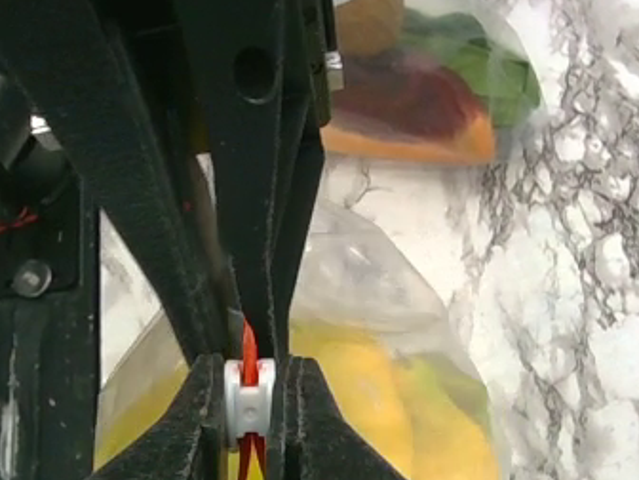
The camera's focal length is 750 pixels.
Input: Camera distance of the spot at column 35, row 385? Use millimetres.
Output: Looks like 533 mm.
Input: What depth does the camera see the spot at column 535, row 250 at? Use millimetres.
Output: It's 525 mm away.
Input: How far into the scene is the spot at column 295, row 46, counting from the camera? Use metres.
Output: Its depth is about 0.160 m.
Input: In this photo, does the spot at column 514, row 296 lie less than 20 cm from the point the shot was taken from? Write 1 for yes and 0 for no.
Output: 0
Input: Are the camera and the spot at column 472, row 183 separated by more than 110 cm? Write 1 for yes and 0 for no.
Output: 0
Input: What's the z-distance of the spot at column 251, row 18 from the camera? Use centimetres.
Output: The depth is 12.6 cm.
